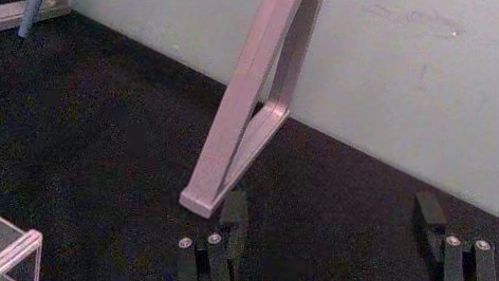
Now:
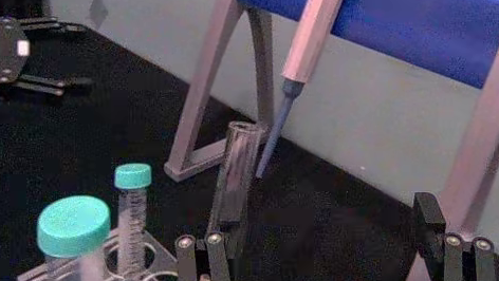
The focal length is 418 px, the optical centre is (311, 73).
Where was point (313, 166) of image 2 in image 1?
[116, 44]
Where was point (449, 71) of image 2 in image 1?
out of view
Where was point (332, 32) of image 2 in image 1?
out of view
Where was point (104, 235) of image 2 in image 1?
out of view
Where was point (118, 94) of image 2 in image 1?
out of view
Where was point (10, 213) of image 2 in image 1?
out of view
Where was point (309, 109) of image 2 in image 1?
out of view
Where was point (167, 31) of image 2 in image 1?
out of view
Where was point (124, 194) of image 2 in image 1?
out of view
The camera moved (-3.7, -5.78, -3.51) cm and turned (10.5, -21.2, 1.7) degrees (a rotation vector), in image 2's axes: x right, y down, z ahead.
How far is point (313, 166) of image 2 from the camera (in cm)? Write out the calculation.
In image 1: (116, 44)
Lens distortion: small
With the camera's turn undone = (116, 44) rotated by (-10.5, 21.2, -1.7) degrees = (283, 124)
Shift in y = 124 - 166 = -42 px
Pixels from centre = 124 - 73 = 51 px
Depth = (focal length · move down - pixels from centre · move ahead) / shift = (418 · (-5.78) - 51 · (-3.51)) / (-42) = (-2416.04 - (-179.01)) / (-42) = -2237.03 / (-42) = 53.3 cm
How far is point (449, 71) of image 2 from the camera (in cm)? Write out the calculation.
In image 1: out of view, so can't triangulate
Depth by eye ≈ 30.9 cm
